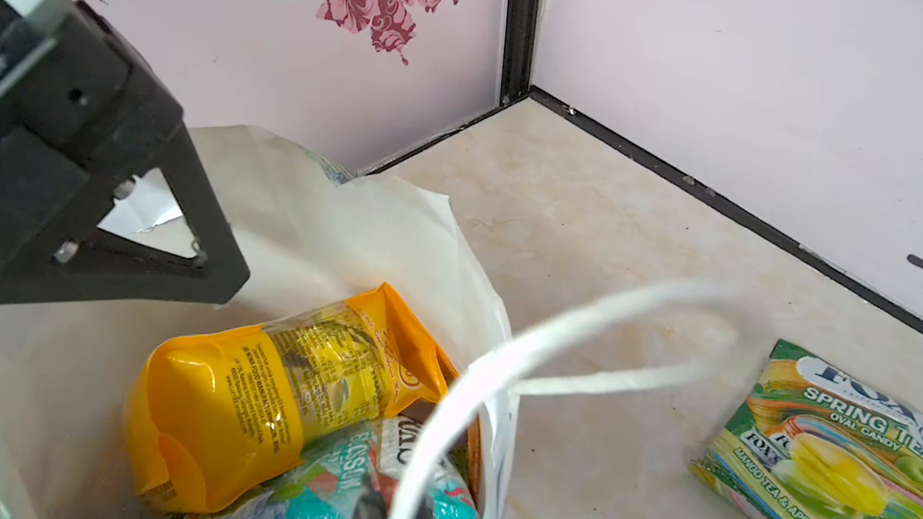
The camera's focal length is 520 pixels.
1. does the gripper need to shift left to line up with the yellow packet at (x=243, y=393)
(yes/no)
yes
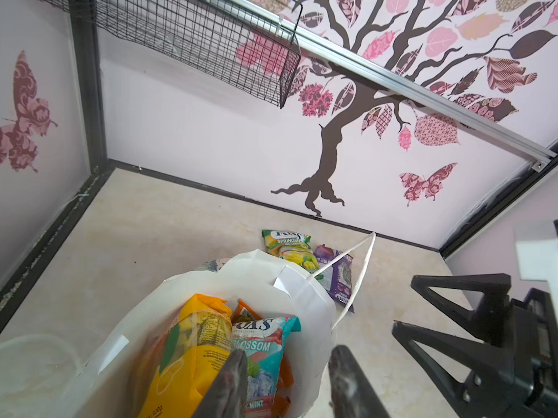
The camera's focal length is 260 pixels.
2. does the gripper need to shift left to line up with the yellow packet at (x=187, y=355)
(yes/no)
yes
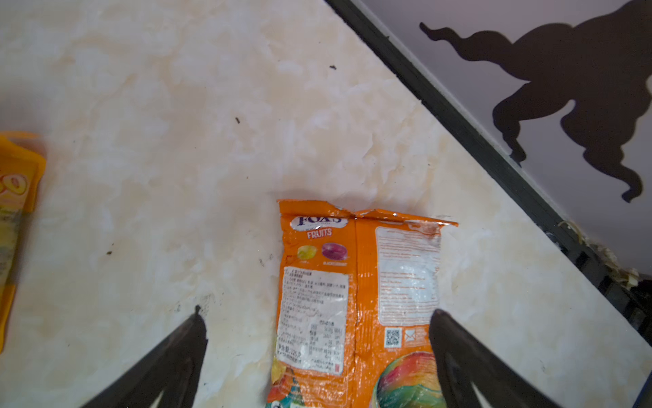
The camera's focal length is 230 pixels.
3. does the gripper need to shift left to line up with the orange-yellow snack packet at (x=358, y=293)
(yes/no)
no
